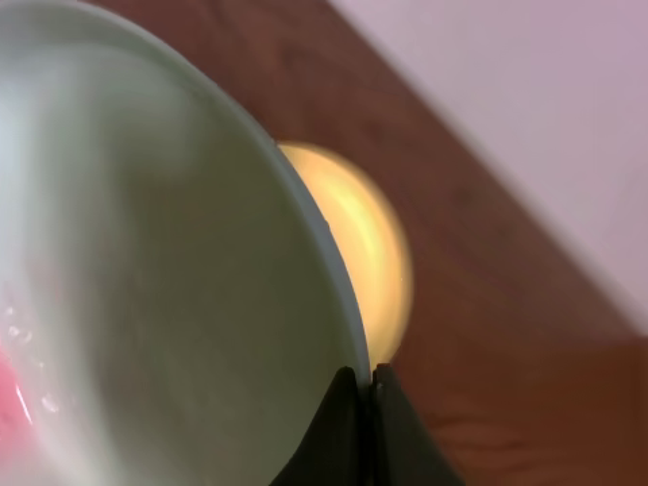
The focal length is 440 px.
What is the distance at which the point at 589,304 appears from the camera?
2.107 feet

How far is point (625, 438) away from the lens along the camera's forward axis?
0.61 metres

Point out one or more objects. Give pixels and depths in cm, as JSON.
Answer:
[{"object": "pale plate", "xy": [128, 243], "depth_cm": 11.8}, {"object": "yellow plate", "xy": [365, 243], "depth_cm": 33.9}]

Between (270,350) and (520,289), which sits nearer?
(270,350)

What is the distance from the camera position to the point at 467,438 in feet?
1.38

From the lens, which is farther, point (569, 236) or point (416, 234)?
point (569, 236)

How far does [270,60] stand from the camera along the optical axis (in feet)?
1.26

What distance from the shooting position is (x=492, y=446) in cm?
43.6

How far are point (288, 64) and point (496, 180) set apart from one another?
1.044 feet

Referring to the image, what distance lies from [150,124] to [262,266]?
43 millimetres

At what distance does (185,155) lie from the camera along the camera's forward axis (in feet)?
0.35

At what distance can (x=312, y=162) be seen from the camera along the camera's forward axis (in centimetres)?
33.2

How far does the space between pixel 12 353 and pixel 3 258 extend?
29 mm

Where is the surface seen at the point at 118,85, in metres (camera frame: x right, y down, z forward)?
(-0.049, -0.037, 0.107)

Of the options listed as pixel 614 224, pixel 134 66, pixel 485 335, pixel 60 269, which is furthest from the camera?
pixel 614 224

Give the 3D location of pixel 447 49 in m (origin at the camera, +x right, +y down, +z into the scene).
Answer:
(0.128, -0.201, 0.443)

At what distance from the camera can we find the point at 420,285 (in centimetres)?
43.1

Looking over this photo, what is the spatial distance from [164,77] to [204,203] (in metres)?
0.03
